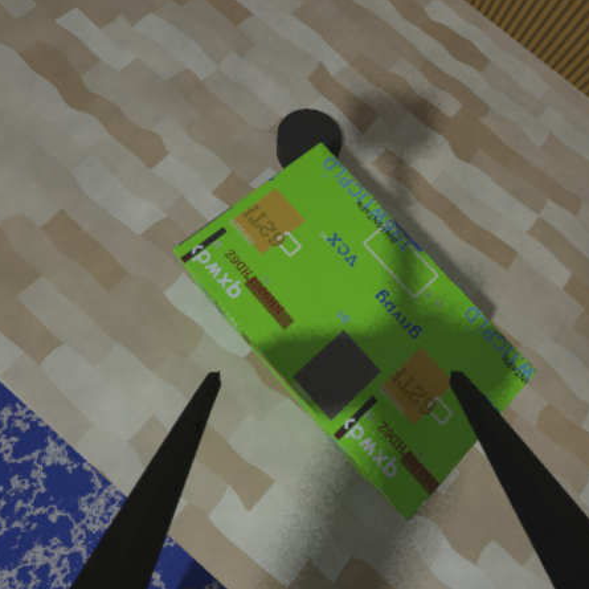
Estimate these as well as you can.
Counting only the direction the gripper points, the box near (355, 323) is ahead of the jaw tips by 32 millimeters.
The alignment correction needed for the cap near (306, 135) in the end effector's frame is 16 millimeters left and 111 millimeters up.
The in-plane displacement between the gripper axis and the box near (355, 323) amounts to 12 millimeters right and 13 millimeters up.
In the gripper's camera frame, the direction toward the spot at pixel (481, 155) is up.
